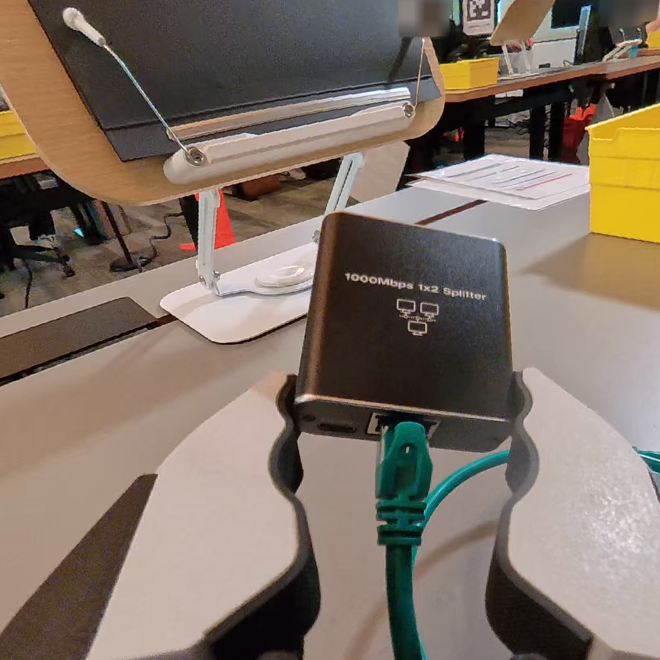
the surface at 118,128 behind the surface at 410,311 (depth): 221 mm
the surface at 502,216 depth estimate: 617 mm
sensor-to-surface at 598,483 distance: 77 mm
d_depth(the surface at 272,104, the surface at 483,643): 236 mm
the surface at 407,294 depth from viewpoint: 125 mm
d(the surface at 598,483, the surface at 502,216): 591 mm
